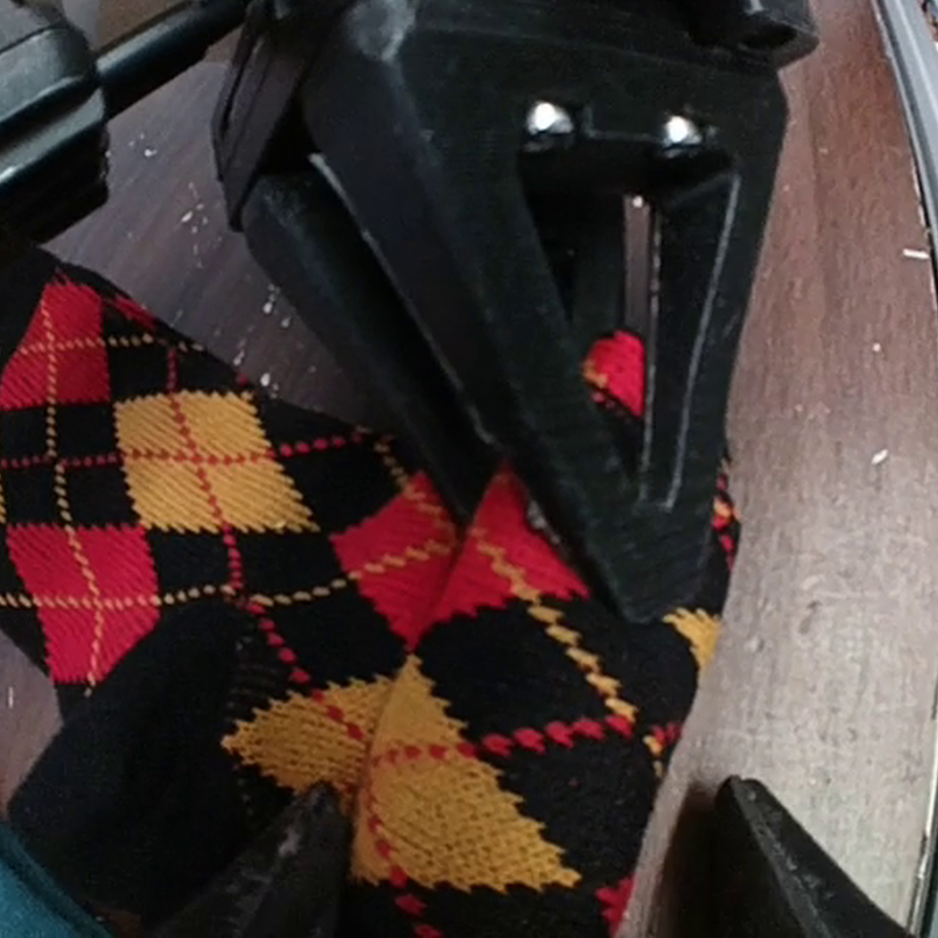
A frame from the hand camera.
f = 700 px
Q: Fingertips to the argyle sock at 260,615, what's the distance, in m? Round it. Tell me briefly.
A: Roughly 0.05 meters.
